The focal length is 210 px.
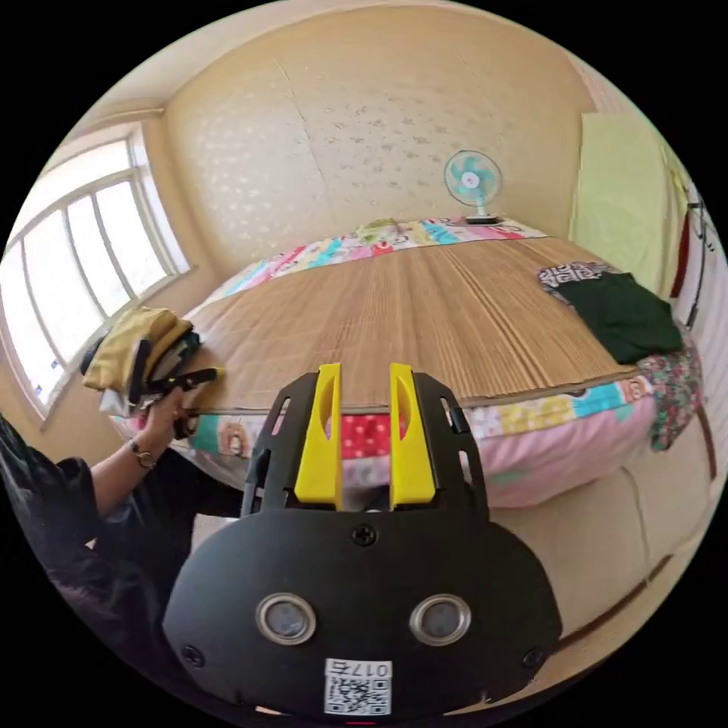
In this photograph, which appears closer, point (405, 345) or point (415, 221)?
point (405, 345)

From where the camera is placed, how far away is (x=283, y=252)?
5.659 ft

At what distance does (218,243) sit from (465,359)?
2.499 m

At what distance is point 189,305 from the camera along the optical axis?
1.635 metres

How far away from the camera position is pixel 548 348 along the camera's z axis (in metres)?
0.306

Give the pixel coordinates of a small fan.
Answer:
(472,182)

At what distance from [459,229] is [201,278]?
2.374 meters

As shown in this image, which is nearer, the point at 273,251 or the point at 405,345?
the point at 405,345

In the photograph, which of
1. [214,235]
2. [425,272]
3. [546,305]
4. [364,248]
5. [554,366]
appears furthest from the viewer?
[214,235]

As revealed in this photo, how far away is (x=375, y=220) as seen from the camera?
1464 mm

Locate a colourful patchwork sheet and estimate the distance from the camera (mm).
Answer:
[546, 413], 231 mm

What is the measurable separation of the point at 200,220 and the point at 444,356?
103.71 inches

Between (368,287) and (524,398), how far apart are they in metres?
0.573

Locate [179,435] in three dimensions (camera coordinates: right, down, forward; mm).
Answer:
(-434, 150, 375)

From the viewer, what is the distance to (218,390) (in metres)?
0.441

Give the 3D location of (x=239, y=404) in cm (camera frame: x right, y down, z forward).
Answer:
(-25.7, 6.8, 39.2)

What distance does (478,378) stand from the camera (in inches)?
12.07

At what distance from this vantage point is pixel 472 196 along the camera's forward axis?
1.053 meters

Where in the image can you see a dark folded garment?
[626, 315]

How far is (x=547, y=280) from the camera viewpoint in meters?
0.448
